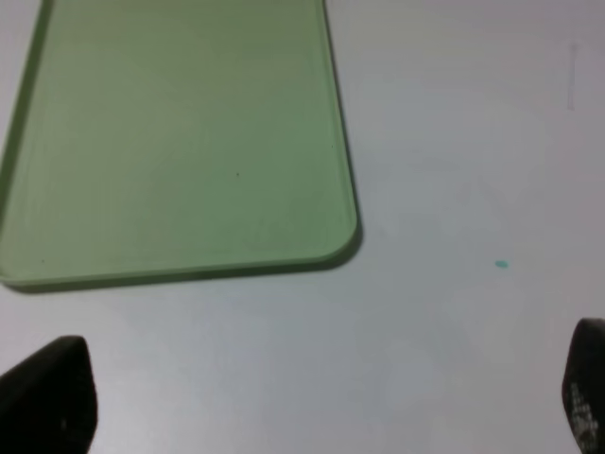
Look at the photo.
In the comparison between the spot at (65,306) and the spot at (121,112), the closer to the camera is the spot at (65,306).
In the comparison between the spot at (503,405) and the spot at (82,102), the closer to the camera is the spot at (503,405).
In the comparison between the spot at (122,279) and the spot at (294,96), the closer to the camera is the spot at (122,279).
